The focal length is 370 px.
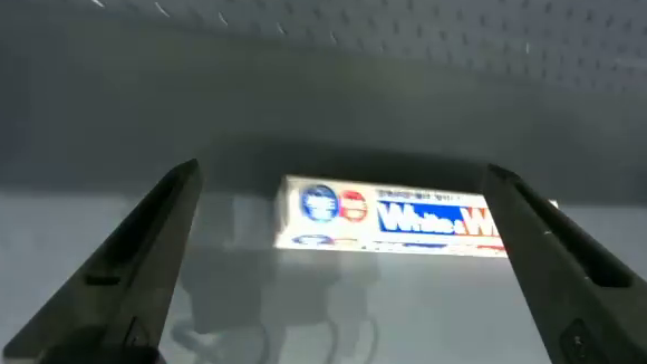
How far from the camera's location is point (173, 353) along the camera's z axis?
0.189 metres

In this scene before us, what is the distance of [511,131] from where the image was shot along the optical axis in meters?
0.354

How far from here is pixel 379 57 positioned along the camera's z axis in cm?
35.3

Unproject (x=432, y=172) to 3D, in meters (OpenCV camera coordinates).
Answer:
(0.090, -0.007, 0.310)

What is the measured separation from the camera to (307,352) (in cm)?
20.7

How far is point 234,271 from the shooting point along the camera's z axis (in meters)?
0.218

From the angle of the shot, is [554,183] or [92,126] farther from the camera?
[554,183]

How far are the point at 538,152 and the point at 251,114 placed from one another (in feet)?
0.875

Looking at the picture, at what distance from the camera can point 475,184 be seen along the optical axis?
1.050 feet

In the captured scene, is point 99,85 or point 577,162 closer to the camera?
point 99,85

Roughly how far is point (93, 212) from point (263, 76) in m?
0.161

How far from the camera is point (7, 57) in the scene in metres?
0.242

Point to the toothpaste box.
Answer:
(394, 218)

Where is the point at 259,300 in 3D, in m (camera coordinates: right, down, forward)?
(-0.038, 0.070, 0.213)

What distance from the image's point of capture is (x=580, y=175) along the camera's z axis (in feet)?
1.148

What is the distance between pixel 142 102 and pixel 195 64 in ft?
0.177

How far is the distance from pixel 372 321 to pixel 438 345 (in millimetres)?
46

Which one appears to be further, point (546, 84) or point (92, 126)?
point (546, 84)
